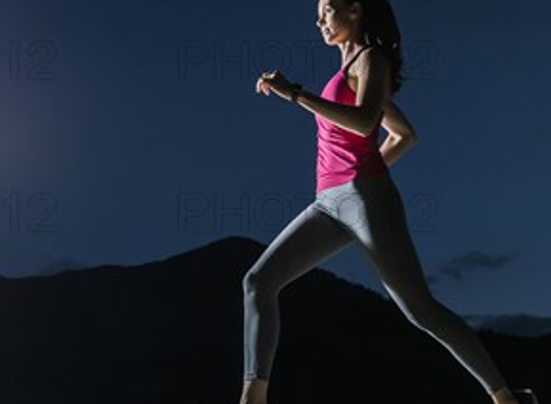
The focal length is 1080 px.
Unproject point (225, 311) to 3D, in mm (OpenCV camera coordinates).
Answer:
(-2049, 4589, 45876)

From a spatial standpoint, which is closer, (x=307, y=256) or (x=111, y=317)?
(x=307, y=256)

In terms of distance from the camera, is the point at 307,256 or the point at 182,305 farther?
the point at 182,305

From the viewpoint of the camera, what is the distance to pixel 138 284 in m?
48.4

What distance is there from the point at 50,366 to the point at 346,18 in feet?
121

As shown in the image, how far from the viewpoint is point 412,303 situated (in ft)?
19.6

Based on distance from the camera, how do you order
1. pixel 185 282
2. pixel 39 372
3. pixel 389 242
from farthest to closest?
pixel 185 282 > pixel 39 372 > pixel 389 242

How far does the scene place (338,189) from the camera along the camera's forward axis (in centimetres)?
611

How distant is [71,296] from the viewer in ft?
155

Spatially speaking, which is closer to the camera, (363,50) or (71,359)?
(363,50)

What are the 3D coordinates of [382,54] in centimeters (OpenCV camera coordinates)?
(63, -87, 629)

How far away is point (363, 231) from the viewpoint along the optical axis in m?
5.99

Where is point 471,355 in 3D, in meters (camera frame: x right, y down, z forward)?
(1.11, 0.87, 6.09)

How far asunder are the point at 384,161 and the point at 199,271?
4306 centimetres

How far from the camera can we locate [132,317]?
151 ft

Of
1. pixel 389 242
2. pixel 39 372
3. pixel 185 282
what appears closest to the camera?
pixel 389 242

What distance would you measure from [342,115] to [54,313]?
41522mm

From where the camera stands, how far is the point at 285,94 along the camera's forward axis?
5830 millimetres

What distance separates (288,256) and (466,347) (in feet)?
3.73

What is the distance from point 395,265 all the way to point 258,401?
3.65ft

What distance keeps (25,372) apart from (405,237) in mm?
37210

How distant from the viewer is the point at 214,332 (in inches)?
1748

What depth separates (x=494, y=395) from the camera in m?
6.30
